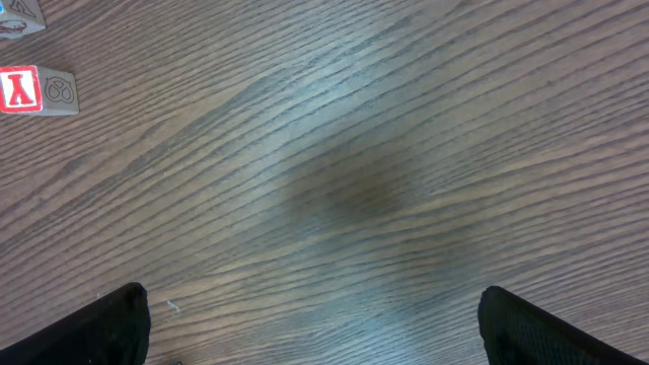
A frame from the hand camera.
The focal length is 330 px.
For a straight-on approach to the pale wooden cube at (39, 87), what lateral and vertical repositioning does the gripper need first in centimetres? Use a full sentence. For a straight-on approach to the pale wooden cube at (39, 87), shift the end effector 18.7 centimeters to the left and 3.8 centimeters up.
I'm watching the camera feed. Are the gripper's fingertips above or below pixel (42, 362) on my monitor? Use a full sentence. The gripper's fingertips appear above pixel (42, 362) in the image.
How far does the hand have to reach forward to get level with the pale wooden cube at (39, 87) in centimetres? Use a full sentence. The pale wooden cube at (39, 87) lies ahead of the gripper tips, along the gripper axis, by 14.8 centimeters.
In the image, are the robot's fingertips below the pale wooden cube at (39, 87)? Yes.
